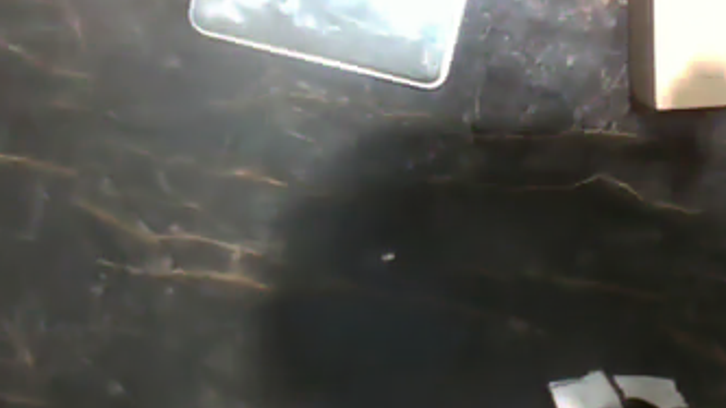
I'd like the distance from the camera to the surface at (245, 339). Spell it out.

four hundred thirty-six millimetres

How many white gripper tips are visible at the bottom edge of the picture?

Two

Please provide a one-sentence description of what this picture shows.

A dark, marble-like surface with tan veins lies partly in shadow, with a silver-rimmed, rounded object and a pale box-like object at the top edge and white gripper tips at the bottom right.

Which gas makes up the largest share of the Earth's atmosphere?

Nitrogen

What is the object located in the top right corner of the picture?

A pale, beige box-like object

